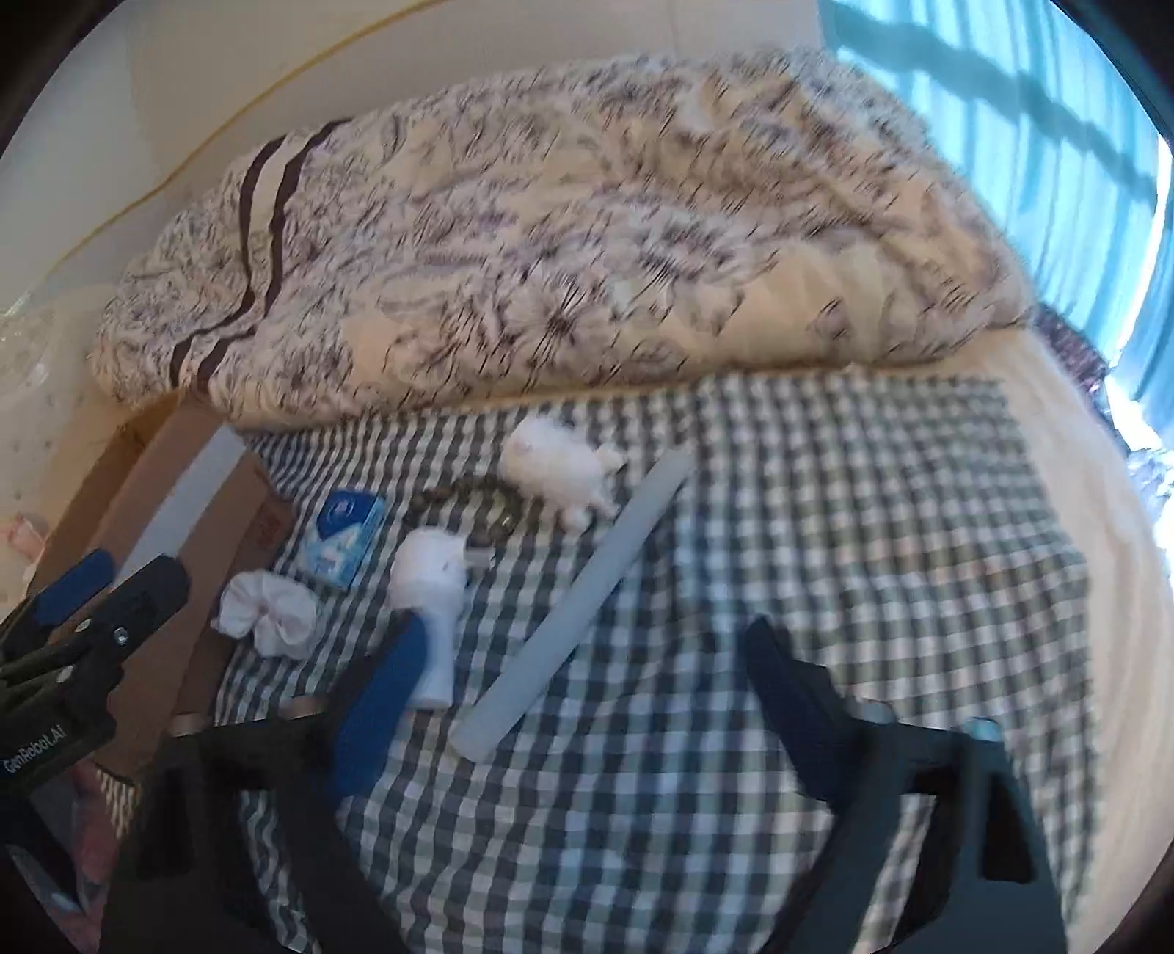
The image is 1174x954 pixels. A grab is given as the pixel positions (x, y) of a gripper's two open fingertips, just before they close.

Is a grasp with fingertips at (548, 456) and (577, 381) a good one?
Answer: No

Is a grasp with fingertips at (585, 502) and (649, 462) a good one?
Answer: No

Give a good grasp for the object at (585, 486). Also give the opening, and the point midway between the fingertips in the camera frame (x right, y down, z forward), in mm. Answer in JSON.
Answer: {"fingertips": [[544, 507], [587, 434]], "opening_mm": 61, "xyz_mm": [-11, -15, 280]}

